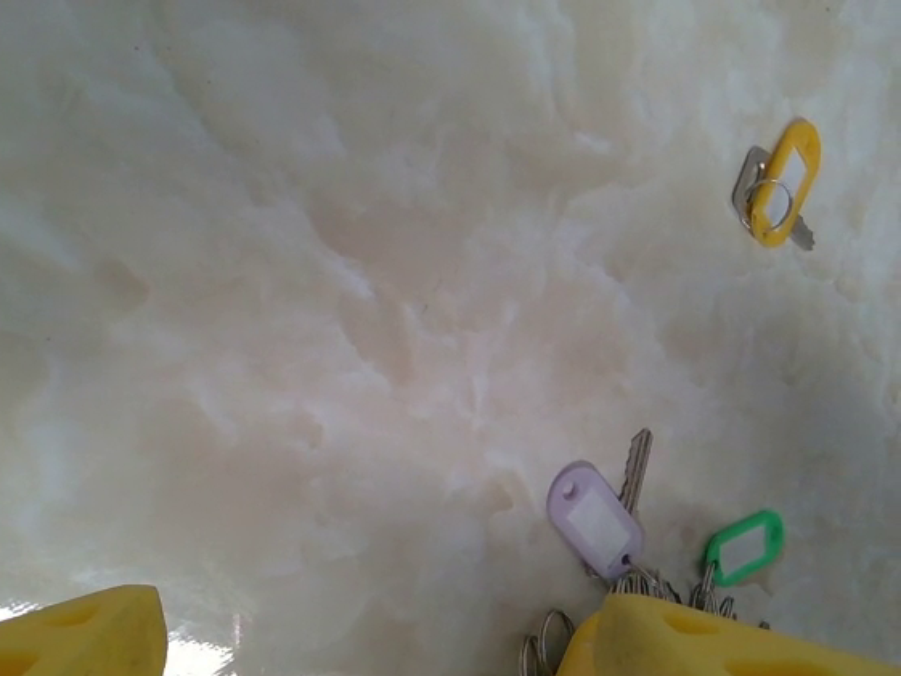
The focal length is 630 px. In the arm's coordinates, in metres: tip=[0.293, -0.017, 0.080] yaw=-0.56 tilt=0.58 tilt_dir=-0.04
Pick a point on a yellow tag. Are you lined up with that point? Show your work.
Yellow tag: at (792, 180)
Spot straight below the gripper: (241, 486)
Error right in the picture ≈ 0.201 m
Error up in the picture ≈ 0.086 m
Picture right, in the arm's axes = (cos(yaw), sin(yaw)) = (cos(-0.56), sin(-0.56)) = (0.847, -0.531)
Picture up, in the arm's axes = (-sin(yaw), cos(yaw)) = (0.531, 0.847)
Move = error right × picture right + error up × picture up = 0.201 × (0.847, -0.531) + 0.086 × (0.531, 0.847) = (0.216, -0.034) m
Target = tip + move = (0.293, -0.017) + (0.216, -0.034) = (0.509, -0.051) m
Length of the move = √(0.216² + (-0.034)²) = 0.219 m
Lined up (within 0.02 m)? 0.219 ≥ 0.02, so no
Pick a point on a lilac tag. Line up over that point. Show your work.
Lilac tag: at (595, 517)
Spot straight below the gripper: (241, 486)
Error right in the picture ≈ 0.120 m
Error up in the picture ≈ -0.029 m
Picture right, in the arm's axes = (cos(yaw), sin(yaw)) = (cos(-0.56), sin(-0.56)) = (0.847, -0.531)
Picture up, in the arm's axes = (-sin(yaw), cos(yaw)) = (0.531, 0.847)
Move = error right × picture right + error up × picture up = 0.120 × (0.847, -0.531) + (-0.029) × (0.531, 0.847) = (0.086, -0.088) m
Target = tip + move = (0.293, -0.017) + (0.086, -0.088) = (0.379, -0.105) m
Length of the move = √(0.086² + (-0.088)²) = 0.123 m
Already lined up (within 0.02 m)? 0.123 ≥ 0.02, so no
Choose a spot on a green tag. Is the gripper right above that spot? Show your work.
Green tag: at (744, 546)
Spot straight below the gripper: (241, 486)
Error right in the picture ≈ 0.203 m
Error up in the picture ≈ -0.055 m
Picture right, in the arm's axes = (cos(yaw), sin(yaw)) = (cos(-0.56), sin(-0.56)) = (0.847, -0.531)
Picture up, in the arm's axes = (-sin(yaw), cos(yaw)) = (0.531, 0.847)
Move = error right × picture right + error up × picture up = 0.203 × (0.847, -0.531) + (-0.055) × (0.531, 0.847) = (0.143, -0.154) m
Target = tip + move = (0.293, -0.017) + (0.143, -0.154) = (0.436, -0.171) m
Length of the move = √(0.143² + (-0.154)²) = 0.210 m
Lined up (within 0.02 m)? 0.210 ≥ 0.02, so no
